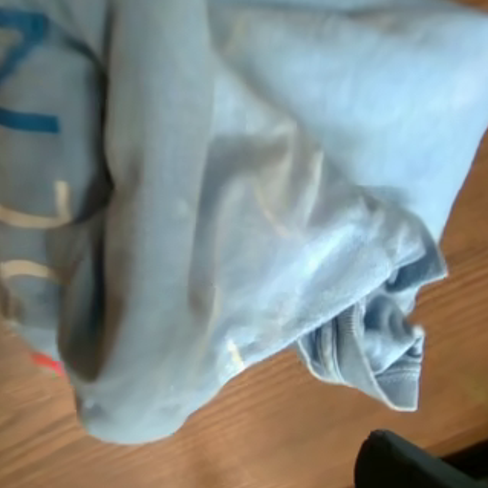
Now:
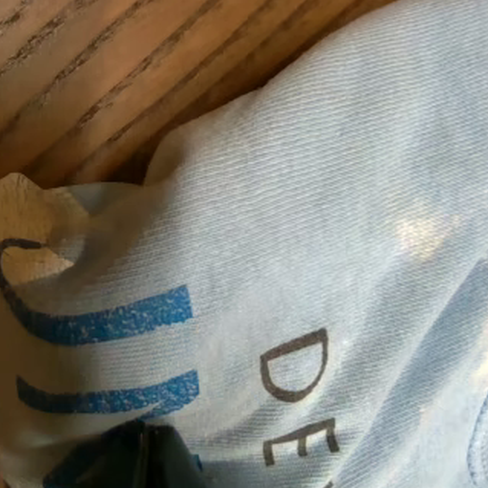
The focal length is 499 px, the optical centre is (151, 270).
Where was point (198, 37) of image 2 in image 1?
out of view
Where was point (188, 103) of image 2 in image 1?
out of view
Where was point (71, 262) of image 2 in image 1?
out of view
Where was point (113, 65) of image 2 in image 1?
out of view
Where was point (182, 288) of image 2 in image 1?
out of view
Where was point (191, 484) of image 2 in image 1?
on the gripper
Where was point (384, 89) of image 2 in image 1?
out of view
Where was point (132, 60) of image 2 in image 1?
out of view
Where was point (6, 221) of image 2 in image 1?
out of view
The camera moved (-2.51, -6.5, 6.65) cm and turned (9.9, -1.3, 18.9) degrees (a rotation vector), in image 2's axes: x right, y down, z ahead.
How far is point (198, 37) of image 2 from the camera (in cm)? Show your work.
In image 1: out of view, so can't triangulate
Depth by eye ≈ 11.9 cm
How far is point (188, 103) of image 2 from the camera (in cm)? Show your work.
In image 1: out of view, so can't triangulate
Depth by eye ≈ 12.3 cm
